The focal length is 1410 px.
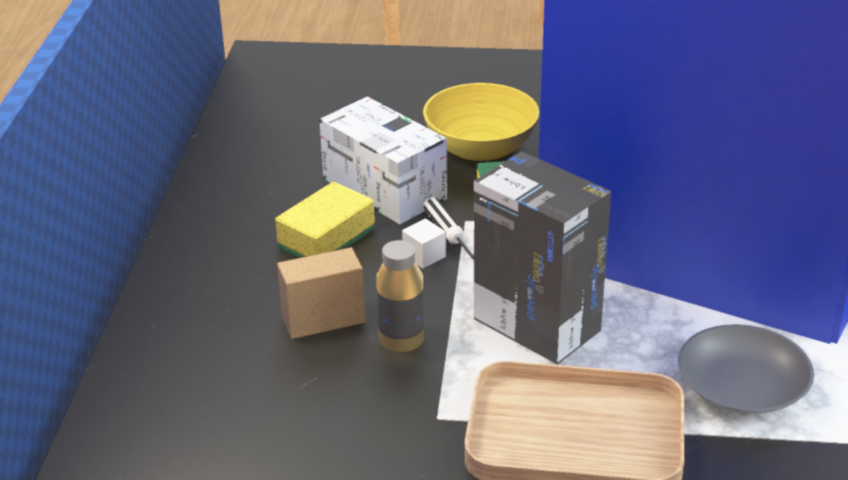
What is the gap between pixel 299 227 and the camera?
1.443 metres

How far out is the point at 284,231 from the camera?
1458mm

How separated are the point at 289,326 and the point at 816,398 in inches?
19.42

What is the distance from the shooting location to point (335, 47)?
1.850m

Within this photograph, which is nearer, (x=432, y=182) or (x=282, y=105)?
(x=432, y=182)

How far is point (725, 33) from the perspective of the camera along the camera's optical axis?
47.90 inches

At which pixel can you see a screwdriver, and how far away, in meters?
(445, 222), 1.478 meters

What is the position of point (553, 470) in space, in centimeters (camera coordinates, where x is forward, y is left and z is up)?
(117.2, -10.8, -19.2)

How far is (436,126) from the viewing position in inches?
64.37

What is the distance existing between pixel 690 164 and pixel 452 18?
88.87 inches

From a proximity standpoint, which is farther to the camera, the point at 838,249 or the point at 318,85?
the point at 318,85

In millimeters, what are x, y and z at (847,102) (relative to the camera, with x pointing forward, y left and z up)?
(1195, -359, 117)

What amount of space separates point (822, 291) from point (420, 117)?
576mm

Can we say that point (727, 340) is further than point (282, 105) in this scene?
No

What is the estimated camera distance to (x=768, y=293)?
1.336m

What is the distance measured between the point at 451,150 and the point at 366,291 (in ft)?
0.819

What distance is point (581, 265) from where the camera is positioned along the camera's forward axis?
127.4 cm

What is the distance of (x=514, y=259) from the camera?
4.230 ft

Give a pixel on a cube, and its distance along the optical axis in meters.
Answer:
(426,242), 1.431 meters
